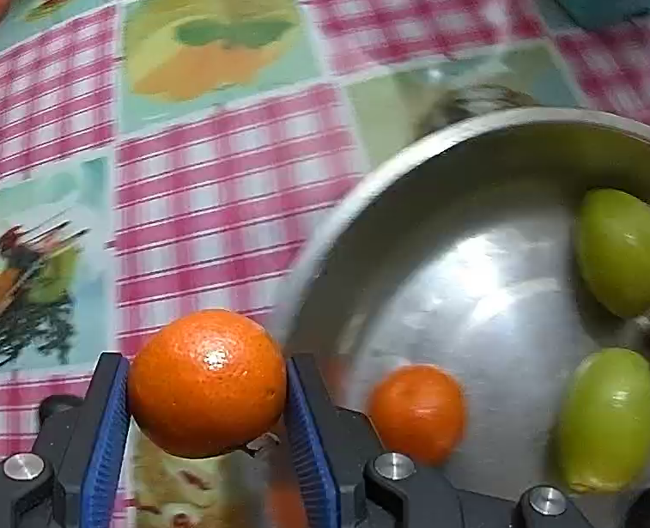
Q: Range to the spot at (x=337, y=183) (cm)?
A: 23.9cm
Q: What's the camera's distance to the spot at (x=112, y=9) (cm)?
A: 30.9cm
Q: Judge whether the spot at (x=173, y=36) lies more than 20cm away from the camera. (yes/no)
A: yes
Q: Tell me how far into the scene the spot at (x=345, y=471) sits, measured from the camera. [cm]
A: 7.9cm
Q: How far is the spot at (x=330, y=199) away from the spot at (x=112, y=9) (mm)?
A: 216mm
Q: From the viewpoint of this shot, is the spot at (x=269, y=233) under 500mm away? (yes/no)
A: yes
